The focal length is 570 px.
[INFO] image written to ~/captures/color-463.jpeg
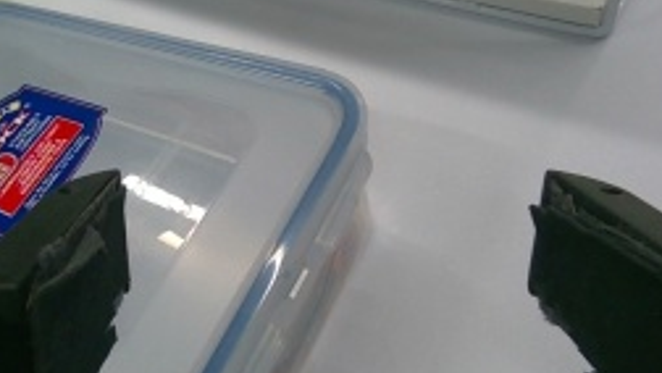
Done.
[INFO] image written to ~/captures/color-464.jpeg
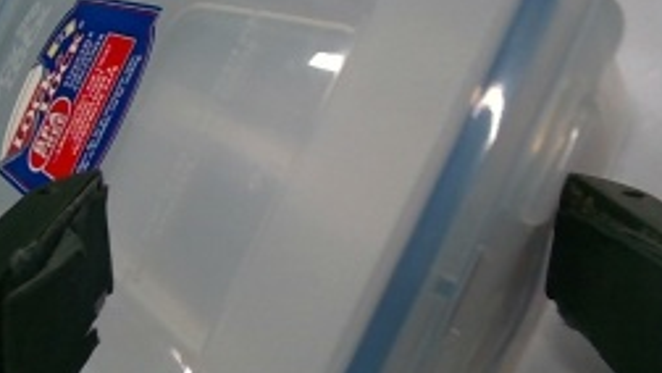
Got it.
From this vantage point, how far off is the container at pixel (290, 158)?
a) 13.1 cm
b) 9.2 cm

b

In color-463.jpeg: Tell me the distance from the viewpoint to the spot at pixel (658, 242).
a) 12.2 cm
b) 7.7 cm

b

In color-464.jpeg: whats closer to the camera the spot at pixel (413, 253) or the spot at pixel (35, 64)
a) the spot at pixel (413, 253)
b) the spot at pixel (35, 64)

a

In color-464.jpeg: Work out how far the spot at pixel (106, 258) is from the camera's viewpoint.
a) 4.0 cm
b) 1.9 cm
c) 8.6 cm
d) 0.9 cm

c

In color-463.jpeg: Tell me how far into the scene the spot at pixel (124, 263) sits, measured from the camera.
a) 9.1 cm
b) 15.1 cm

a

